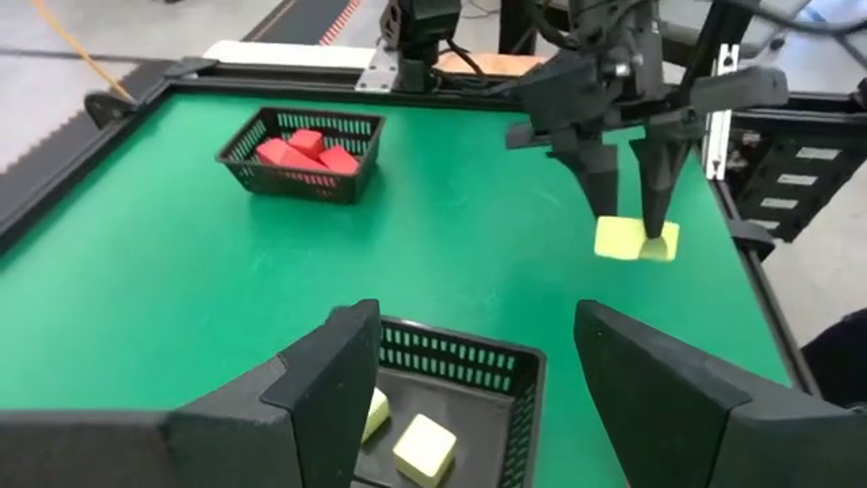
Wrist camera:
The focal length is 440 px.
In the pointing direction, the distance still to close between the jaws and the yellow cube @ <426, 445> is 118 millimeters.
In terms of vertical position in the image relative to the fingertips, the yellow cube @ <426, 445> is further down.
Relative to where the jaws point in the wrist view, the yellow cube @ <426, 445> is 154 millimeters down.
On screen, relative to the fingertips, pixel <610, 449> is lower.
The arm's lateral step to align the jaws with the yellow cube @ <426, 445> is 17 millimeters left.
